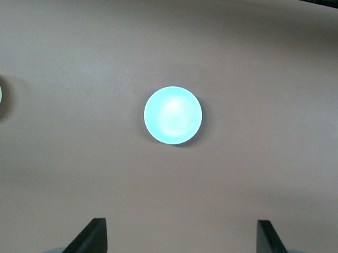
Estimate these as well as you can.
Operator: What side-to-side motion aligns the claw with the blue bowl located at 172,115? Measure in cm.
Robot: Roughly 5 cm left.
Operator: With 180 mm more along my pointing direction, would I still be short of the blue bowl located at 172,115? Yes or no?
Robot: Yes
